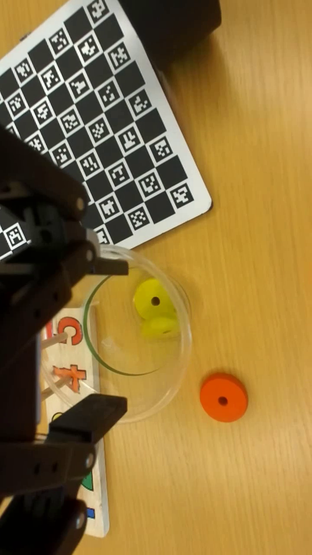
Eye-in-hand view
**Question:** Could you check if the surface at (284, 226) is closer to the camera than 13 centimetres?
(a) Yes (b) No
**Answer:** (b) No

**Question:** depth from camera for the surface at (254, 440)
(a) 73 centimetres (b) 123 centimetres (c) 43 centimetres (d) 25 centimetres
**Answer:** (d) 25 centimetres

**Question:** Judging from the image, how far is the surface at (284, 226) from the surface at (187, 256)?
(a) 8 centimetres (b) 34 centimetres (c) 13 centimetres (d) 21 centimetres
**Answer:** (a) 8 centimetres

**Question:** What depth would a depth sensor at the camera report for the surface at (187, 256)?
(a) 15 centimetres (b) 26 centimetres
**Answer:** (b) 26 centimetres

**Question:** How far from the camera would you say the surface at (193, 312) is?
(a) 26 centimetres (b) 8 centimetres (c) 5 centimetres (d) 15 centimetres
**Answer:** (a) 26 centimetres

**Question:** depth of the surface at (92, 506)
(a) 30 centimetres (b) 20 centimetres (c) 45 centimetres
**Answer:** (a) 30 centimetres

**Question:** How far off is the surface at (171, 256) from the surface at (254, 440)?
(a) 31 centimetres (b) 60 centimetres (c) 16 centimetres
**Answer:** (c) 16 centimetres

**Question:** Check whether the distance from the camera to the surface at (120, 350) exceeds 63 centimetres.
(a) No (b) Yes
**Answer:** (a) No

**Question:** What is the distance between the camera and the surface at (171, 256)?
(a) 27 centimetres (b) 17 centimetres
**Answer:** (a) 27 centimetres

